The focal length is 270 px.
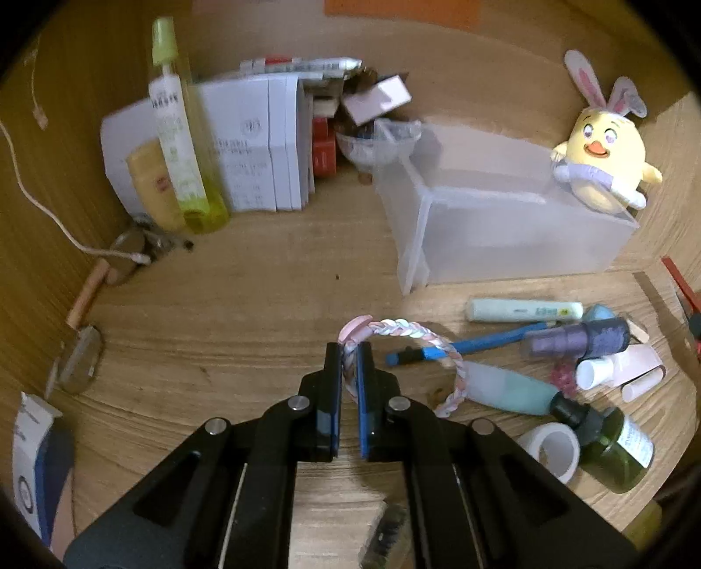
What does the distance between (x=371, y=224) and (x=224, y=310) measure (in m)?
0.147

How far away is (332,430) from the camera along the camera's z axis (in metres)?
0.067

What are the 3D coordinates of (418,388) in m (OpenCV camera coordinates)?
(0.039, 0.060, 0.142)

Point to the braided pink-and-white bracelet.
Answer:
(409,331)

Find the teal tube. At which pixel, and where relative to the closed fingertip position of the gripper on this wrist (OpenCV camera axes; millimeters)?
[513, 390], offset (92, 25, -8)

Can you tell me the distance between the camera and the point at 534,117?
0.996ft

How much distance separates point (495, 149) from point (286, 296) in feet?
0.917

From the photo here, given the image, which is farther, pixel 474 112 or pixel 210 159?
pixel 474 112

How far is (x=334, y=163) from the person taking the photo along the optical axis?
10.82 inches

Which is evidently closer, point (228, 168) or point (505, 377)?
point (505, 377)

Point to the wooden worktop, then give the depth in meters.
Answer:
(228, 315), 0.176 meters

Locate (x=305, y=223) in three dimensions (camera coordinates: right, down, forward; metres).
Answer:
(-0.041, -0.055, 0.244)

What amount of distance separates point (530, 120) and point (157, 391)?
1.870ft

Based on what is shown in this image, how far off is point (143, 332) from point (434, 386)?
0.694 ft

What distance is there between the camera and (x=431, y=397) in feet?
0.451

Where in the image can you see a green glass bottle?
[618,451]

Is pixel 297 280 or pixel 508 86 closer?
pixel 297 280

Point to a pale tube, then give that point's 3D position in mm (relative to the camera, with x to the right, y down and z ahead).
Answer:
[526,308], at (124, 18, 160)

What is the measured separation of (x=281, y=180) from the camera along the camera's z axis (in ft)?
0.756

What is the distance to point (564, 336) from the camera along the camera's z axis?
0.425 feet

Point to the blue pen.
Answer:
[473, 348]

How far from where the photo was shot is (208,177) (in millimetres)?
215

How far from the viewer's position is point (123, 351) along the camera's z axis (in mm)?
149
